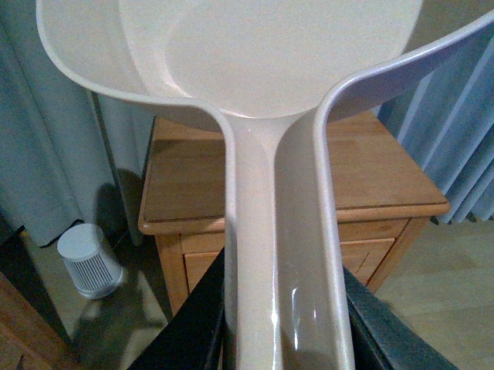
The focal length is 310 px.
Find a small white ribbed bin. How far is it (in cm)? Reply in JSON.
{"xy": [91, 260], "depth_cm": 73.4}
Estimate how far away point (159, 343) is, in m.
0.062
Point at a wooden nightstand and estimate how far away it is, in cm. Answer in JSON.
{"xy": [193, 176], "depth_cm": 50.0}
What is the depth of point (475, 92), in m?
0.768
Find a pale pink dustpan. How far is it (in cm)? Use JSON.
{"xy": [255, 54], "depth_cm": 17.1}
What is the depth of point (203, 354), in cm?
6.2
